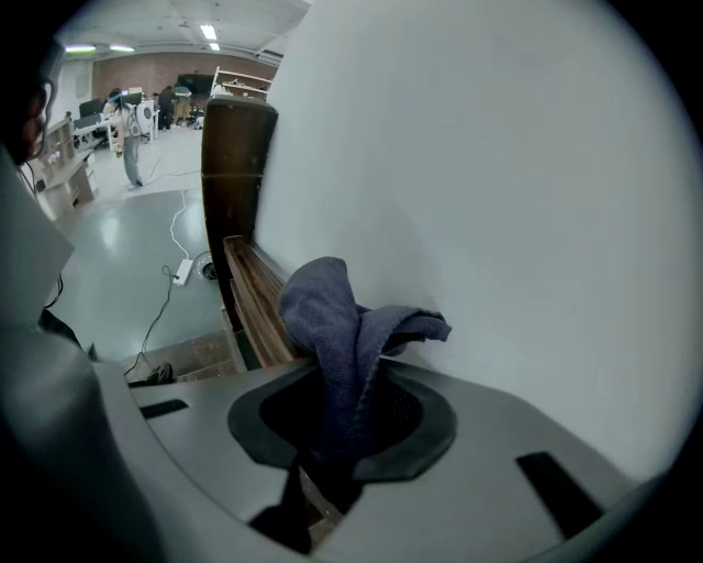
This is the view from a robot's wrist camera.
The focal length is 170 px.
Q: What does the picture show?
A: A wrist or gripper camera looks past a crumpled cloth beside a pale wall, with a dark wooden post and a room with people in the background.
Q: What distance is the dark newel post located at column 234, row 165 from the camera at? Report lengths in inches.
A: It's roughly 11.2 in from the lens.
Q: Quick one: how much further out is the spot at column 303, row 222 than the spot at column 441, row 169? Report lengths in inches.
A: Just about 5.7 in.
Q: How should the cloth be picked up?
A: Pinch a raised fold and lift.
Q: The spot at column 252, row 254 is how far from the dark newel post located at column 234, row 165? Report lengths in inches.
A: I'd say 8.4 in.
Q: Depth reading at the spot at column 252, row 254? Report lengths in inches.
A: 12.6 in from the camera.
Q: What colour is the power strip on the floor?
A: The power strip is white.
